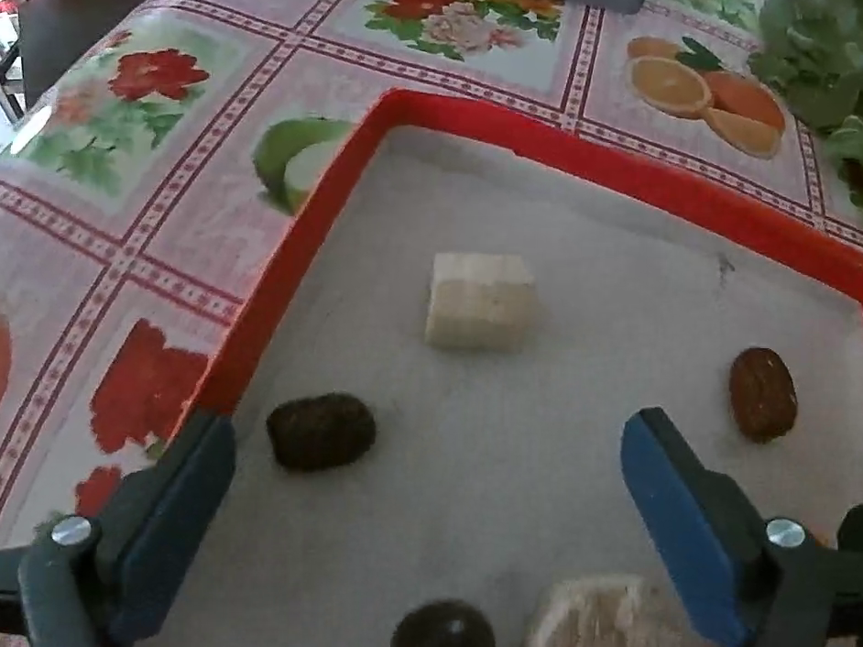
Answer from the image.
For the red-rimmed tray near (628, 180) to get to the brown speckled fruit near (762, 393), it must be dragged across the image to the right.
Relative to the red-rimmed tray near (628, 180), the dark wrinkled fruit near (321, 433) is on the left in the image.
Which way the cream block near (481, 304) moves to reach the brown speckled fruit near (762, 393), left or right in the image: right.
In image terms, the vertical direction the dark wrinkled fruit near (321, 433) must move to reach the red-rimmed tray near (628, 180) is up.
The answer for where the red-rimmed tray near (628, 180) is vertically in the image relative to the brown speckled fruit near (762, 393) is up.
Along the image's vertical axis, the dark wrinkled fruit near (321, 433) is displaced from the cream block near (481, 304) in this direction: down.
